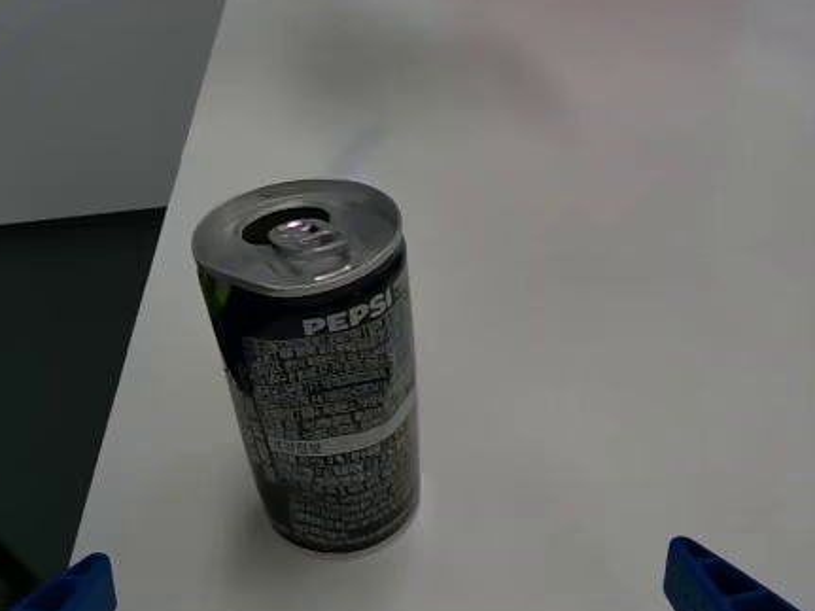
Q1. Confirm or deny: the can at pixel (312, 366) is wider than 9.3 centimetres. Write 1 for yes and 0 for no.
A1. 0

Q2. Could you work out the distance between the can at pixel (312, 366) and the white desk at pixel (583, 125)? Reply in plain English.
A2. From the can at pixel (312, 366) to the white desk at pixel (583, 125) it is 33.8 centimetres.

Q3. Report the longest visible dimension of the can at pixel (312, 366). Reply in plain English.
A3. A ruler laid along the can at pixel (312, 366) would read about 10.9 centimetres.

